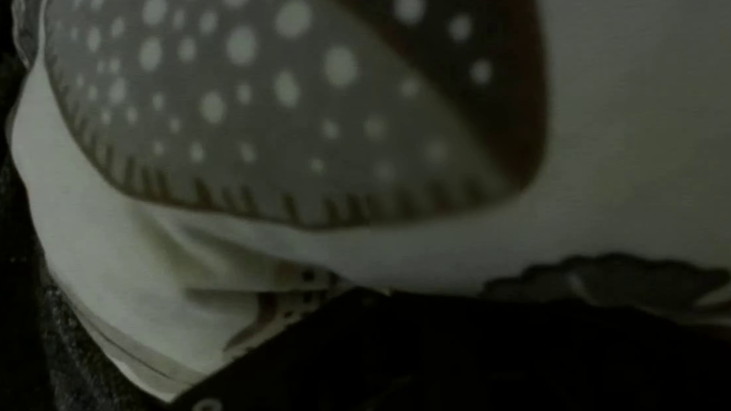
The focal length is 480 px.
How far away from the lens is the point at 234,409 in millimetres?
86

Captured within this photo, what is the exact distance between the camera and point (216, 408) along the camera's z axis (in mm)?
85

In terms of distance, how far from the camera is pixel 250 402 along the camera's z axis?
0.286 feet

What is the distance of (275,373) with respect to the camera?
94mm
